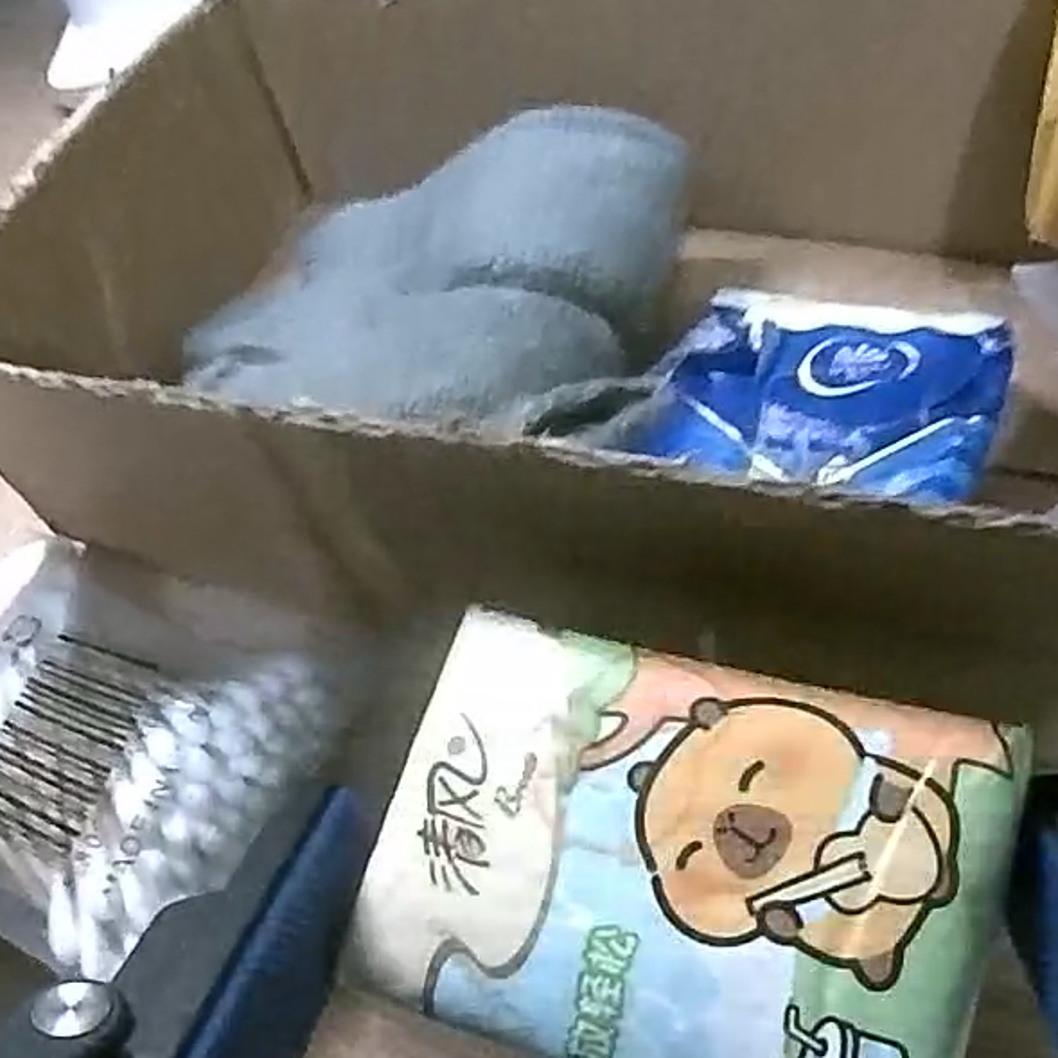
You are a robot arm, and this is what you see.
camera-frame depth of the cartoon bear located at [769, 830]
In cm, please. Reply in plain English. From the viewpoint of this photo, the cartoon bear located at [769, 830] is 10 centimeters away.
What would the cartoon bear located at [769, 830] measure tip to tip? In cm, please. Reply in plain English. Physically, the cartoon bear located at [769, 830] is about 3 centimeters in length.
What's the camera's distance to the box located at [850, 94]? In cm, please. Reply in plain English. The box located at [850, 94] has a depth from the camera of 20 centimeters.
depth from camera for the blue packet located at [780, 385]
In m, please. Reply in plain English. The blue packet located at [780, 385] has a depth from the camera of 0.18 meters.
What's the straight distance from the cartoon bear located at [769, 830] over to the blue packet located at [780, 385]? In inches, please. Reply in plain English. Straight-line distance, the cartoon bear located at [769, 830] to the blue packet located at [780, 385]: 4 inches.
